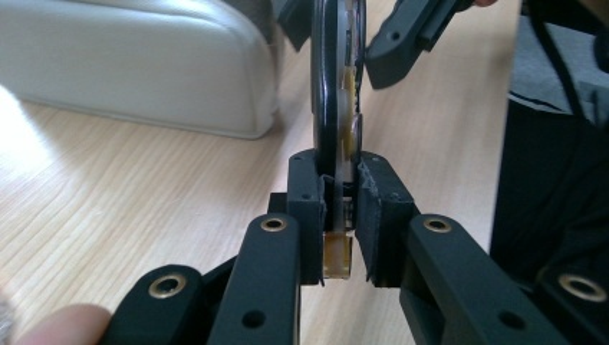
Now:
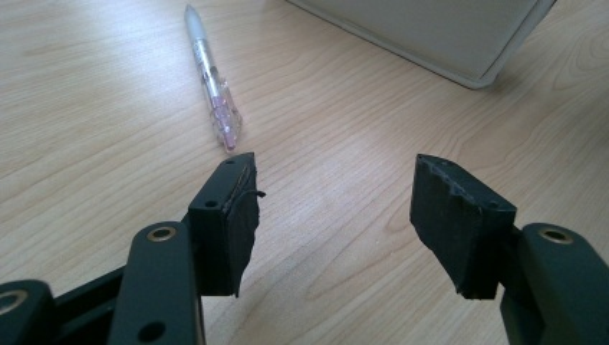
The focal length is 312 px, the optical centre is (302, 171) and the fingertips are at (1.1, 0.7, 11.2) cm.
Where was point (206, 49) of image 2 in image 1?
out of view
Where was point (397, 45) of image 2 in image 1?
[170, 122]
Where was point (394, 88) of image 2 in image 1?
[190, 158]
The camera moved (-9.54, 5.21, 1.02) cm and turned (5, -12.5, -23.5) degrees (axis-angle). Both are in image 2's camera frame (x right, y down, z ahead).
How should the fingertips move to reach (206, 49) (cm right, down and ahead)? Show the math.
Match in image 1: out of view, so can't triangulate
Depth by eye ~ 20.1 cm
Right of the camera = (x - centre x) * depth / focal length = (206 - 302) * 20.1 / 312 = -6.2 cm
Down from the camera = (y - centre y) * depth / focal length = (49 - 171) * 20.1 / 312 = -7.9 cm
From the fingertips = (right, down, depth) - fingertips = (-6.2, -7.9, 20.1) - (1.1, 0.7, 11.2) = (-7.3, -8.6, 8.9) cm
Between the fingers? no
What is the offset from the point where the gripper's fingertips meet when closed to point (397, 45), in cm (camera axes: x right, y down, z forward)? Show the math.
Match in image 1: (170, 122)
Lens distortion: small
Corrected for the turn = (170, 122) rotated by (-5, 12.5, 23.5) degrees = (267, 119)
Shift in x = 267 - 397 = -130 px
Pixels from centre = 267 - 302 = -35 px
Depth = (focal length * move right - pixels from centre * move ahead) / shift = (312 * (-9.54) - (-35) * 1.02) / (-130) = (-2976.48 - (-35.7)) / (-130) = -2940.78 / (-130) = 22.6 cm
Right of the camera = (x - centre x) * depth / focal length = (397 - 302) * 22.6 / 312 = 6.9 cm
Down from the camera = (y - centre y) * depth / focal length = (45 - 171) * 22.6 / 312 = -9.1 cm
From the fingertips = (right, down, depth) - fingertips = (6.9, -9.1, 22.6) - (1.1, 0.7, 11.2) = (5.8, -9.8, 11.4) cm
Between the fingers? no
